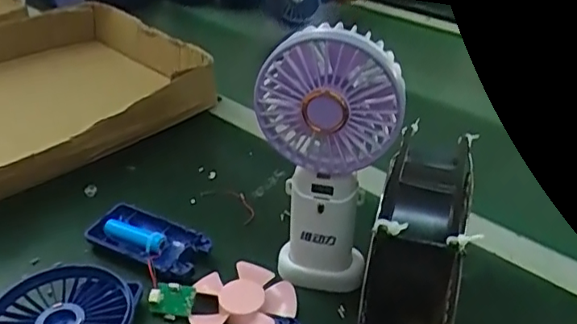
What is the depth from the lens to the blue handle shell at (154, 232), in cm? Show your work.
Edge pixels: (95, 222), (194, 267)
Physical span parallel to the image plane ≈ 8.4 cm
Span in the image = √((194 − 95)² + (267 − 222)²) = 109 px
Focal length ≈ 580 px
Distance = focal length × physical span / span in the image = 580 × 8.4 / 109 = 44.7 cm
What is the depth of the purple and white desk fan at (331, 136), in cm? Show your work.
Edge pixels: (326, 24), (326, 291)
Physical span parallel to the image plane ≈ 17.3 cm
Span in the image = 291 − 24 = 267 px
Distance = focal length × physical span / span in the image = 580 × 17.3 / 267 = 37.6 cm
